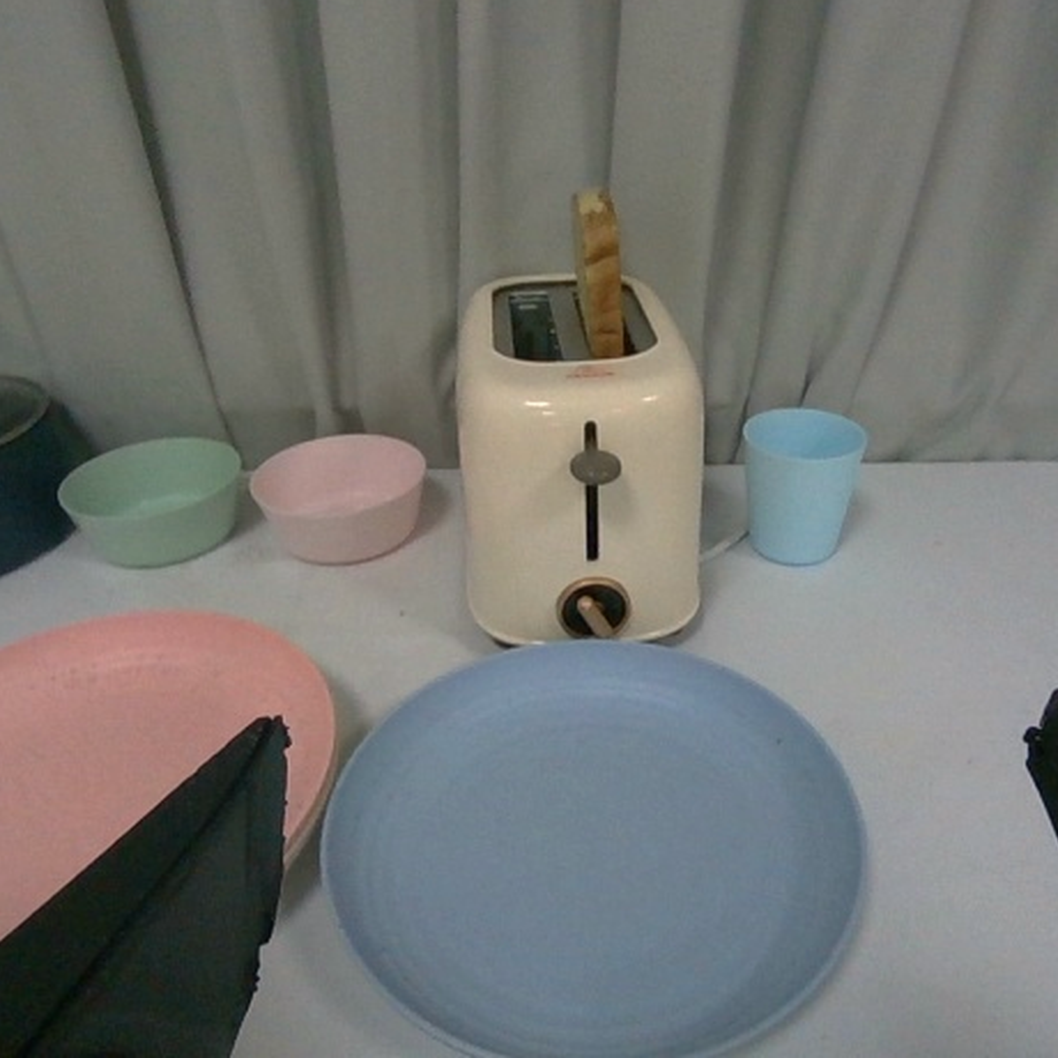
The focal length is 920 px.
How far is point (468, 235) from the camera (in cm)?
58.6
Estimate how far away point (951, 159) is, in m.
0.57
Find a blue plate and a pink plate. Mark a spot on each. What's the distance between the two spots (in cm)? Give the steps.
Blue plate: at (594, 842), depth ≈ 39.7 cm
Pink plate: at (31, 794), depth ≈ 42.8 cm
Difference in the image plane ≈ 26.4 cm
Depth difference = 42.8 − 39.7 = 3.1 cm
Total distance = √(difference in the image plane² + depth difference²) = √(26.4² + 3.1²) = 26.6 cm
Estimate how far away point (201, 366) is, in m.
0.66
